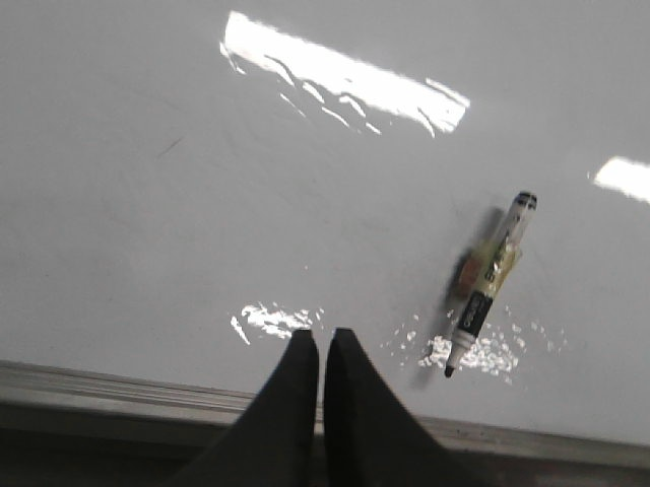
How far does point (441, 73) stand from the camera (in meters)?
0.343

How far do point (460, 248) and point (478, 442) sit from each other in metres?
0.128

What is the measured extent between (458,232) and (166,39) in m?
0.217

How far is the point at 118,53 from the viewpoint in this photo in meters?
0.273

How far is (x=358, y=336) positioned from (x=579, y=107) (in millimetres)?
244

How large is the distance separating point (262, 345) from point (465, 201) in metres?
0.166

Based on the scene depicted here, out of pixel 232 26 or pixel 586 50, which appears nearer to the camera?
pixel 232 26

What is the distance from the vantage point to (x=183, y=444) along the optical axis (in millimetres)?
271

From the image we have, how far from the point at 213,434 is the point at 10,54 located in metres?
0.224

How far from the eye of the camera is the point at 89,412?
252mm

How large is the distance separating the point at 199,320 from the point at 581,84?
1.071 ft

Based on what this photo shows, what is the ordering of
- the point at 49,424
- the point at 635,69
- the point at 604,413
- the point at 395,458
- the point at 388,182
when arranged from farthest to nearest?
1. the point at 635,69
2. the point at 604,413
3. the point at 388,182
4. the point at 49,424
5. the point at 395,458

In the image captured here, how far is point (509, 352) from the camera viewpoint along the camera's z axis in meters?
0.345

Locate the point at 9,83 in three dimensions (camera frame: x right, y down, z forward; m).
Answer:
(-0.159, -0.070, 0.254)

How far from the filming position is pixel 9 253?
0.249m

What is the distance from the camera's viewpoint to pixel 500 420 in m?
0.338

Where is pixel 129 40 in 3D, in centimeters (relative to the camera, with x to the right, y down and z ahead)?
(-10.7, -10.0, 27.5)

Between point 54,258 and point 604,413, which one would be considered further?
point 604,413

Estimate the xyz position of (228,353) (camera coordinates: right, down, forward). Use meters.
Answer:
(-0.055, 0.073, 0.282)

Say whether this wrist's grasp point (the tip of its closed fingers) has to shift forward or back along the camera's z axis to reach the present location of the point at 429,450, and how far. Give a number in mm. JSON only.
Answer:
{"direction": "back", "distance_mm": 47}

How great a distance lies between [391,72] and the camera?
330 mm

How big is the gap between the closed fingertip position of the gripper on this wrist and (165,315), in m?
0.179

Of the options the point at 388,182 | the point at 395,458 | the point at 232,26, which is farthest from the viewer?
the point at 388,182

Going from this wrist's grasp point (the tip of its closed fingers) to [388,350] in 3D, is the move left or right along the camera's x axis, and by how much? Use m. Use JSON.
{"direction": "right", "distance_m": 0.040}

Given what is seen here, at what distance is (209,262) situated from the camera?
0.282m

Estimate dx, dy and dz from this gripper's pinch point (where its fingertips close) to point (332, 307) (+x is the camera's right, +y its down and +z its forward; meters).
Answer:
(0.005, 0.019, 0.188)

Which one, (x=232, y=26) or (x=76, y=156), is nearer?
(x=76, y=156)
